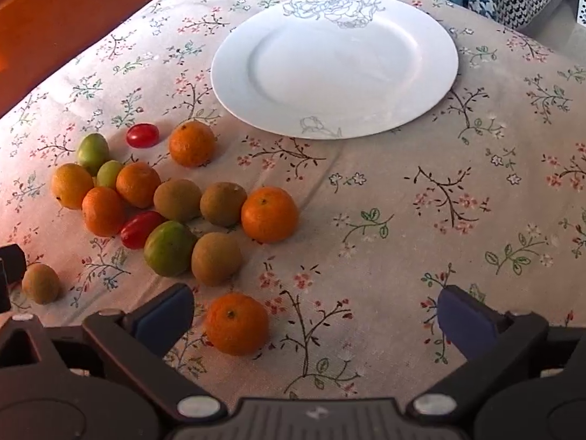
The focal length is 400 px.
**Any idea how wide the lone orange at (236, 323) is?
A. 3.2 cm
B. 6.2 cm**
A.

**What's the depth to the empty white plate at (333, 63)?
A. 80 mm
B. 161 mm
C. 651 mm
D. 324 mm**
D.

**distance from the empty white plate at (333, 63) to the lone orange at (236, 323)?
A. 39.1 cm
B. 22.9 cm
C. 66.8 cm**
B.

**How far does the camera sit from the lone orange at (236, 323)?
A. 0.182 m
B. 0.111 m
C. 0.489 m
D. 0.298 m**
A.

